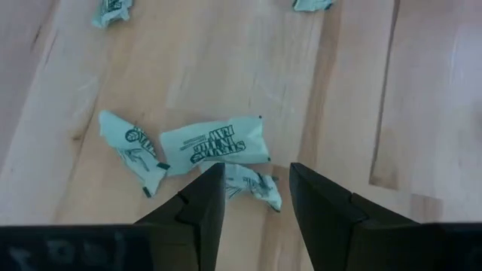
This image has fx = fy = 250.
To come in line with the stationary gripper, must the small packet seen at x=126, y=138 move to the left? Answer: No.
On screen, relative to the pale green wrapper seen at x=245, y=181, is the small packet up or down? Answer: Up.
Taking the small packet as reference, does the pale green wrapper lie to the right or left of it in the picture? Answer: Right.
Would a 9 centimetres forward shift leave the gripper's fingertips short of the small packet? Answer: No.
